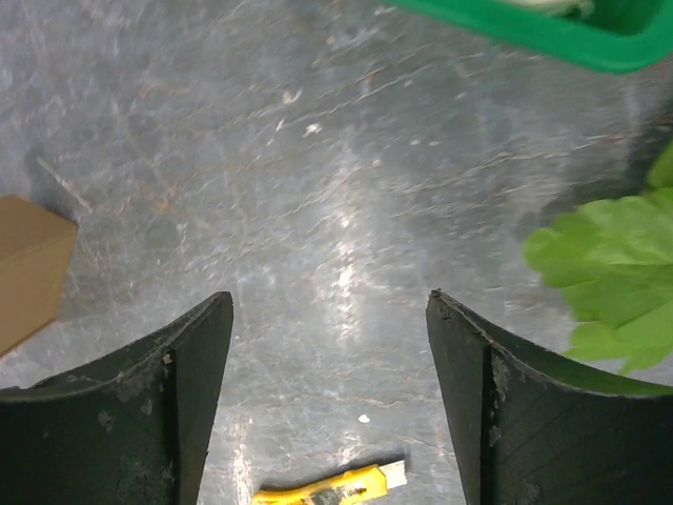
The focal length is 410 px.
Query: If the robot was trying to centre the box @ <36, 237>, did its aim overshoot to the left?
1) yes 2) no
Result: 2) no
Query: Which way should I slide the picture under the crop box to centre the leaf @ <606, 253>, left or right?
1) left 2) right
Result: 1) left
